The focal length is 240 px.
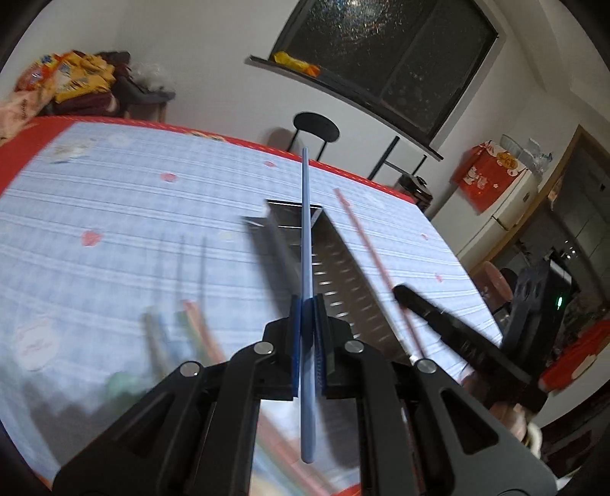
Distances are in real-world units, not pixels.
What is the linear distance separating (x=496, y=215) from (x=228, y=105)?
1940 millimetres

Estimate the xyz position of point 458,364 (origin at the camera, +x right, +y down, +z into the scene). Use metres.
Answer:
(0.261, 0.202, 0.299)

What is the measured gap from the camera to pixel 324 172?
57.8 centimetres

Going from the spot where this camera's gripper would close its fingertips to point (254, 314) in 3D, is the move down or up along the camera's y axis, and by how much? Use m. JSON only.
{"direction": "down", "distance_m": 0.036}

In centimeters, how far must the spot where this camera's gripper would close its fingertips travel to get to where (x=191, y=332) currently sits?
12.1

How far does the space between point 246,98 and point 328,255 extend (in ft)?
3.56

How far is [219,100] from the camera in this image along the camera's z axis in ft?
3.22

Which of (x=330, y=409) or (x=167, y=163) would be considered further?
(x=167, y=163)

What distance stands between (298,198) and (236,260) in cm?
20.1

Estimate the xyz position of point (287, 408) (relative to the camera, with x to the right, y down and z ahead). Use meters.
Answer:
(-0.016, 0.145, 0.171)

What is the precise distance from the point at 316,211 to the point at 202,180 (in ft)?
0.62

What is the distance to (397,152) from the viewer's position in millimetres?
1492

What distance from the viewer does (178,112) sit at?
943 millimetres

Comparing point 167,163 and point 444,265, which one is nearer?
point 167,163

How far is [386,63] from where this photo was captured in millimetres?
1096

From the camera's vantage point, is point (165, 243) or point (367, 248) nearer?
point (165, 243)

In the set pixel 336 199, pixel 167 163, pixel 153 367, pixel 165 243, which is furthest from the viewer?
pixel 336 199

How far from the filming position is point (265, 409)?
6.40 inches

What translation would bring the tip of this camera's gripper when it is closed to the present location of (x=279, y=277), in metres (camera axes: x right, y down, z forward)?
(-0.031, 0.004, 0.147)

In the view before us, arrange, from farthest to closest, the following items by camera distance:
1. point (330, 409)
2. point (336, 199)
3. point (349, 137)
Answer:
point (349, 137), point (336, 199), point (330, 409)

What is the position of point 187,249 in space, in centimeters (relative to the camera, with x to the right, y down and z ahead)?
(-13.3, 0.5, 24.4)

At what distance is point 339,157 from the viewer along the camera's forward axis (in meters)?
1.44

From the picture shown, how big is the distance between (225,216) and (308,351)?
25.4 cm

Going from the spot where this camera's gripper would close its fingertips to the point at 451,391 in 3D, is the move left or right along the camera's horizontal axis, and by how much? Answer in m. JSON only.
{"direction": "right", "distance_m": 0.046}

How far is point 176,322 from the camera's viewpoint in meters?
0.18

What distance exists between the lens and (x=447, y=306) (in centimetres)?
40.3

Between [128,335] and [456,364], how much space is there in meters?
0.45
